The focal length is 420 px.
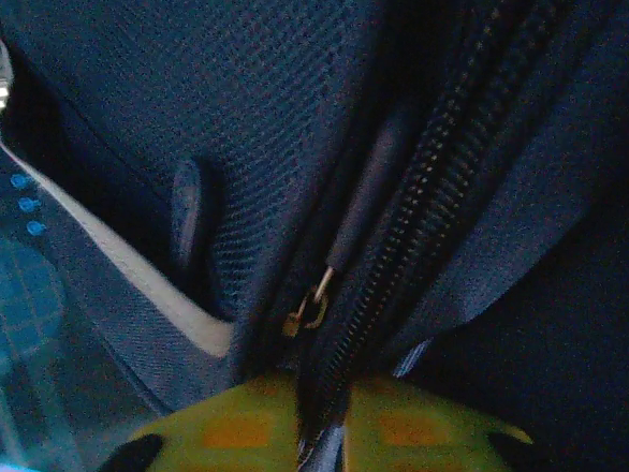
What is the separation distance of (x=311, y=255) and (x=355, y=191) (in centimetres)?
1.5

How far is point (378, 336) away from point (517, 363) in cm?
2.5

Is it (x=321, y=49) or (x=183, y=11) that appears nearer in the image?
(x=321, y=49)

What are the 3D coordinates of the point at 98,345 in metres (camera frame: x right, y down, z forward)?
(-0.329, 0.167, 0.636)

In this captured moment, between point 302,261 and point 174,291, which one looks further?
point 174,291

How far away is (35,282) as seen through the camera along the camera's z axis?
2.011 ft

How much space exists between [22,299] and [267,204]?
2.195 feet

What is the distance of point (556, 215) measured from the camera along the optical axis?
0.06 metres

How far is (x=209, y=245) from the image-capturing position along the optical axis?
0.11m

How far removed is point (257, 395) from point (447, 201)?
47 millimetres

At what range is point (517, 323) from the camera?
0.07m

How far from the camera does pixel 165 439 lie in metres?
0.06

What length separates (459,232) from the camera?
6.4cm

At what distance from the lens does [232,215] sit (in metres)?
0.10

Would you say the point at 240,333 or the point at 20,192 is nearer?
the point at 240,333

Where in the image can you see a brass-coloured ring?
(310, 313)

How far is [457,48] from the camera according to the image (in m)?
0.06

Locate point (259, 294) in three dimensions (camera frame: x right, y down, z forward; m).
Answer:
(-0.011, 0.011, 0.082)
